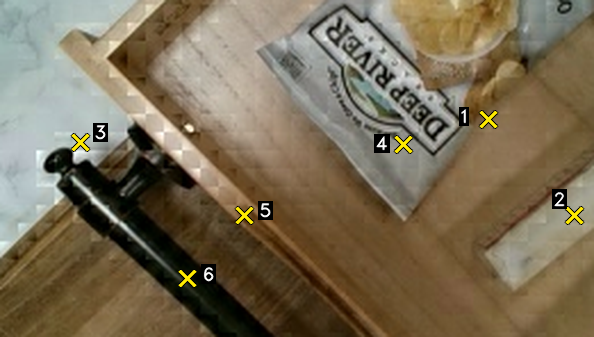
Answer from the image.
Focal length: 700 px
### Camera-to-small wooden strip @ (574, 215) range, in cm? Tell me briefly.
The small wooden strip @ (574, 215) sits about 40.1 centimetres away.

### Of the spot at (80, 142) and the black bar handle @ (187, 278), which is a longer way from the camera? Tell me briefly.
I think the spot at (80, 142).

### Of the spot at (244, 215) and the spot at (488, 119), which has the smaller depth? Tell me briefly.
The spot at (244, 215) is closest.

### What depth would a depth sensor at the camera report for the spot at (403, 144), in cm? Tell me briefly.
Roughly 41.3 centimetres.

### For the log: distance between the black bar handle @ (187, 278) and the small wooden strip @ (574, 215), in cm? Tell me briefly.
About 22.4 centimetres apart.

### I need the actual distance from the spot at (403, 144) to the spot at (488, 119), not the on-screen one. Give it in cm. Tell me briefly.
Somewhere around 6.5 centimetres.

